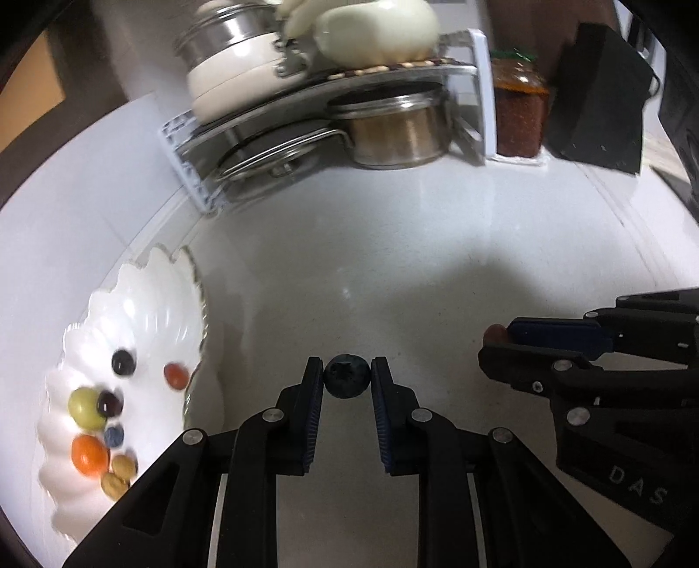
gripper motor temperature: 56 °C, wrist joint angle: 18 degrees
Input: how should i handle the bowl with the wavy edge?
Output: gently, keep it level so nothing rolls out
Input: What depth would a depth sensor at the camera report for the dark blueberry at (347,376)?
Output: 11.6 cm
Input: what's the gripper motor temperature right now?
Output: 56 °C
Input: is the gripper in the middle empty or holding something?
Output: holding a small dark round thing
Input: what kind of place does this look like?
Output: it looks like a kitchen, with a pale, smooth countertop.
